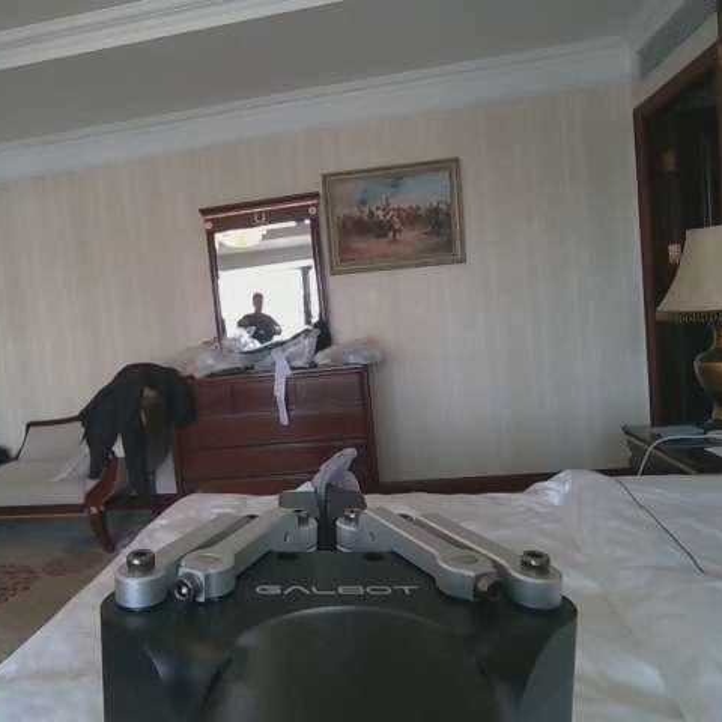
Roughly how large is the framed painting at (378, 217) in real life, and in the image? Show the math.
True size ≈ 79.6 cm
Endpoints: (327, 223), (460, 210)
Size in pixels = √((460 - 327)² + (223 - 210)²) = 134 px
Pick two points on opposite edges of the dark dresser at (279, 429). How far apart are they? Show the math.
True size ≈ 110.0 cm
Endpoints: (180, 431), (373, 428)
Size in pixels = √((373 - 180)² + (431 - 428)²) = 193 px
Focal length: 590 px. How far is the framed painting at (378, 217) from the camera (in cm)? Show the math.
Distance = focal length × true size / size in pixels = 590 × 79.6 / 134 = 350.5 cm
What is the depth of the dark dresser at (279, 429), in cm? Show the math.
Distance = focal length × true size / size in pixels = 590 × 110.0 / 193 = 336.3 cm
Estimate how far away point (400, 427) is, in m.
3.678
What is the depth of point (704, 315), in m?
2.091
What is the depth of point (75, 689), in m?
0.894
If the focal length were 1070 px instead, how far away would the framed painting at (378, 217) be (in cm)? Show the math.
Distance = focal length × true size / size in pixels = 1070 × 79.6 / 134 = 635.6 cm
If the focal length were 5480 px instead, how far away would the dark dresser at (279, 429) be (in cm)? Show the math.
Distance = focal length × true size / size in pixels = 5480 × 110.0 / 193 = 3123.3 cm
